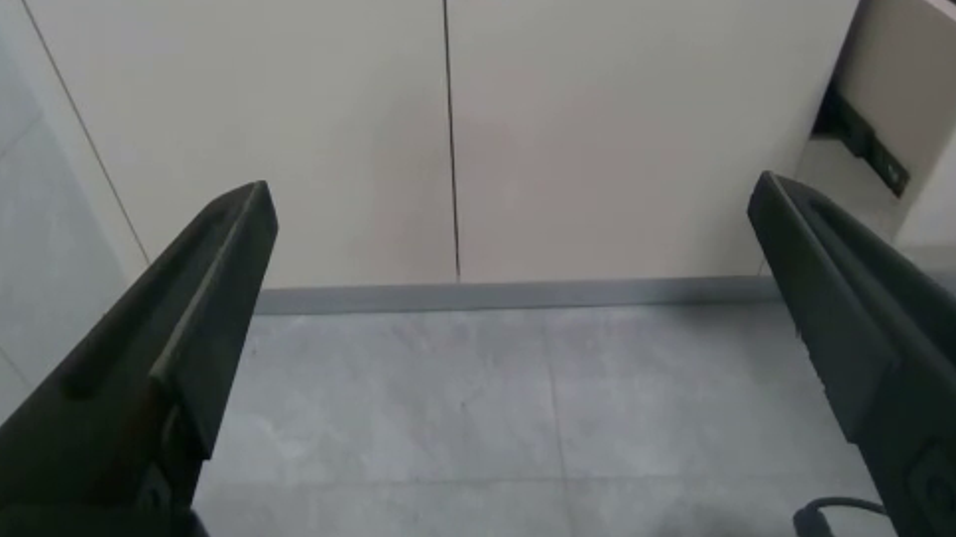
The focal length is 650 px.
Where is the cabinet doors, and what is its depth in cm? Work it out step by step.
Position in the image: (431, 42)
Edge pixels: (59, 77), (446, 64)
Size in pixels = √((446 - 59)² + (77 - 64)²) = 387 px
Physical size ≈ 40.3 cm
Distance = focal length × physical size / size in pixels = 650 × 40.3 / 387 = 67.7 cm
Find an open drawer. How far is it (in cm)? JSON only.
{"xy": [947, 82], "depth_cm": 55.8}
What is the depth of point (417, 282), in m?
0.910
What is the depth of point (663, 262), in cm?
90.5
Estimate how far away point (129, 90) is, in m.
0.681
